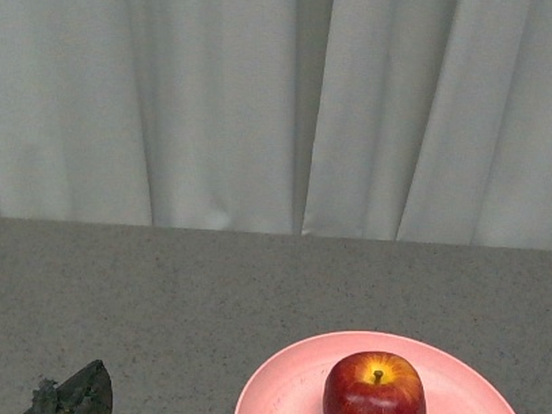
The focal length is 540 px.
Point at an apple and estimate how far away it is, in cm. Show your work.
Location: (373, 401)
Edge pixels: (323, 409), (426, 409)
Size in pixels = 426 - 323 = 103 px
Real size: about 7.4 cm
Distance from the camera = focal length * real size / size in pixels = 540 * 7.4 / 103 = 38.8 cm
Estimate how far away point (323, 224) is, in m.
0.712
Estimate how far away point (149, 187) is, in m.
0.709
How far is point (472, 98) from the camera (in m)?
0.608
